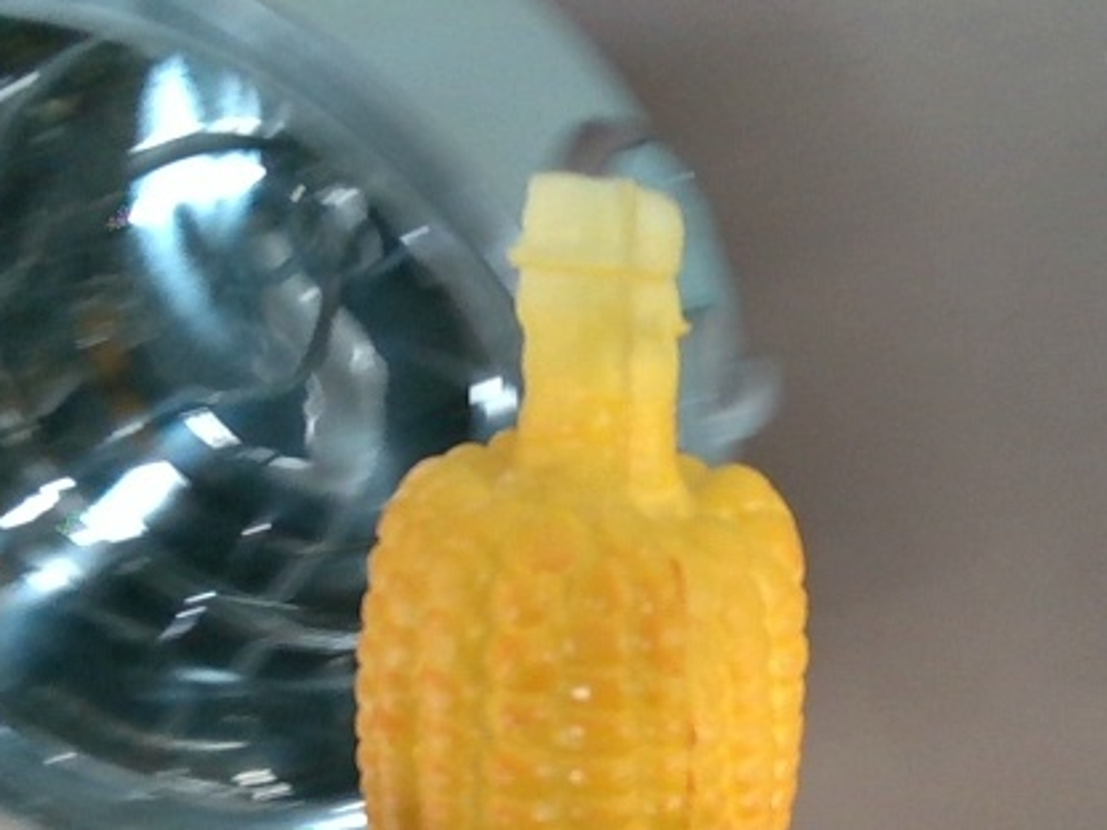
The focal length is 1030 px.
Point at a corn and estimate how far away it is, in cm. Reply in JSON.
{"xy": [584, 775], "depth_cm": 10.7}
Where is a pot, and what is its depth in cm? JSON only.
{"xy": [89, 426], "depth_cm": 30.7}
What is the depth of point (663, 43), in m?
0.284
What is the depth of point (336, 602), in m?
0.310
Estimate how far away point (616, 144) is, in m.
0.257
